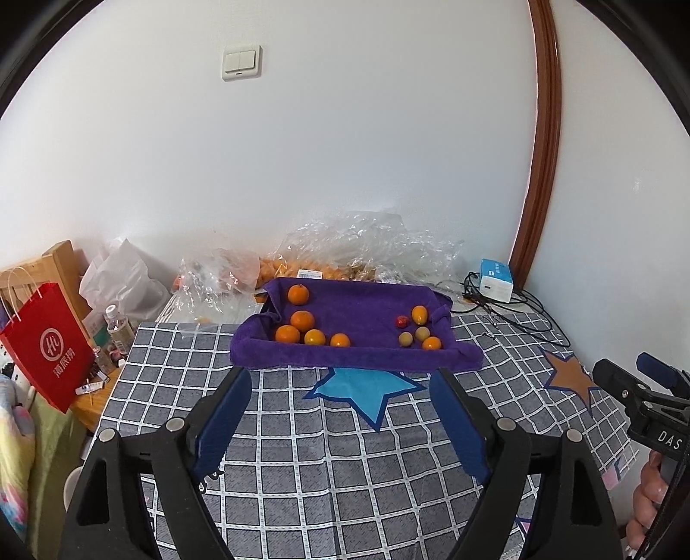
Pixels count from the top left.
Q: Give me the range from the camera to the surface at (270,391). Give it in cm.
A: Approximately 34.3 centimetres.
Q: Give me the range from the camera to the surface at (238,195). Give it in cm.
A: Approximately 56.2 centimetres.
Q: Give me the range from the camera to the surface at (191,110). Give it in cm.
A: Approximately 42.6 centimetres.
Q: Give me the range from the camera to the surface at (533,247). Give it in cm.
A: Approximately 64.2 centimetres.
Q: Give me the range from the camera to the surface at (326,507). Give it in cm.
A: Approximately 21.0 centimetres.
